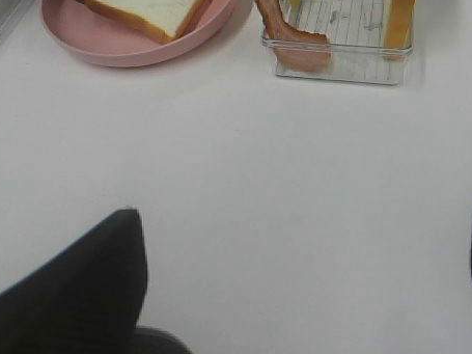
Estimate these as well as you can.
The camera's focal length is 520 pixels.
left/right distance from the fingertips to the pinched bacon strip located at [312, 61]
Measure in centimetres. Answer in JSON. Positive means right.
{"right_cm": 1.9}
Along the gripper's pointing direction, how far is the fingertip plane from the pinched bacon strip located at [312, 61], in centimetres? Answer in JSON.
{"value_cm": 34.7}
